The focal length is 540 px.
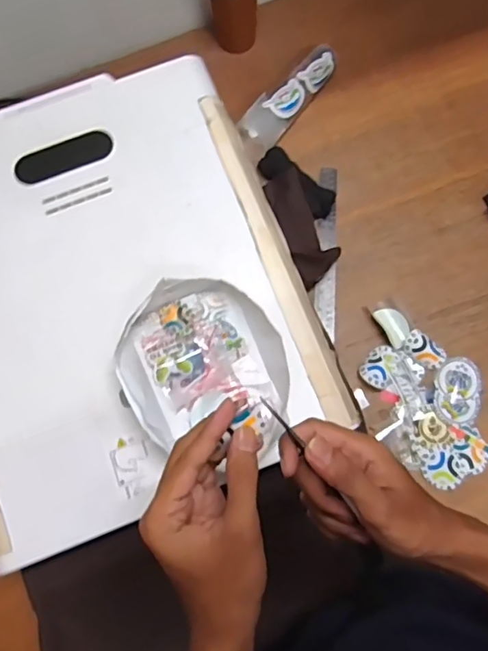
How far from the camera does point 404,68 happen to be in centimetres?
85.9

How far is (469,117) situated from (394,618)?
0.70 meters

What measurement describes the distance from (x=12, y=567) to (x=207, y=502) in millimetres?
290

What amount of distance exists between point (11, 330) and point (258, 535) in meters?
0.40

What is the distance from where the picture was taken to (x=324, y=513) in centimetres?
40.0

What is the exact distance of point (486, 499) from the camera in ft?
2.30

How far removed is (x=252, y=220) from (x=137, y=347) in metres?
0.20

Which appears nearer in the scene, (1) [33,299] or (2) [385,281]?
(1) [33,299]

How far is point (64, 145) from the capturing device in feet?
2.16

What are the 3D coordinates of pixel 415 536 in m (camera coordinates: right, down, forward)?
(0.114, 0.140, 0.368)

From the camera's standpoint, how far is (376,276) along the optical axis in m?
0.77

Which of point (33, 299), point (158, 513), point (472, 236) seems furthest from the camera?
point (472, 236)

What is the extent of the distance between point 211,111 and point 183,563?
515 millimetres

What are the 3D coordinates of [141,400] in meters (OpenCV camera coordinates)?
(-0.101, 0.073, 0.539)

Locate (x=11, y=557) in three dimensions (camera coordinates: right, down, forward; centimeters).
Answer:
(-23.4, 23.3, 56.0)

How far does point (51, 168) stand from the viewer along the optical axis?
653 millimetres

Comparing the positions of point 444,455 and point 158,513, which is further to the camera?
point 444,455

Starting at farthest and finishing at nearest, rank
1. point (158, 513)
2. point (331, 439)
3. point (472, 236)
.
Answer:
point (472, 236), point (331, 439), point (158, 513)

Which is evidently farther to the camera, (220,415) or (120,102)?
(120,102)

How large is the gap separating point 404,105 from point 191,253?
456 mm

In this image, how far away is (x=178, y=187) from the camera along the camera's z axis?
2.087 ft

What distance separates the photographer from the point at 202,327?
58.9 centimetres

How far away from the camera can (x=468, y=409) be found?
0.72m
